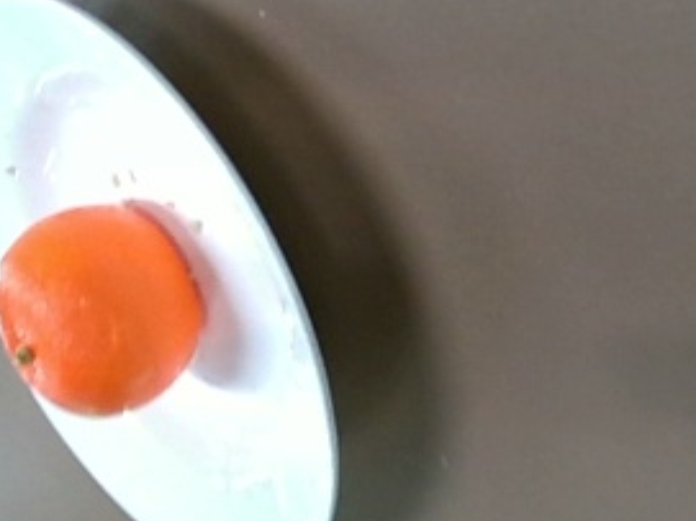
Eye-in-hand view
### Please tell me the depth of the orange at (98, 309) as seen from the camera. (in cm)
Approximately 31.8 cm

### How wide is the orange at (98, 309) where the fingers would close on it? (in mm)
Approximately 71 mm

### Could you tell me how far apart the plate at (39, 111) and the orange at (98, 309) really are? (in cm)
Approximately 8.4 cm

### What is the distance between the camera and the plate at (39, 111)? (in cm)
Approximately 35.7 cm

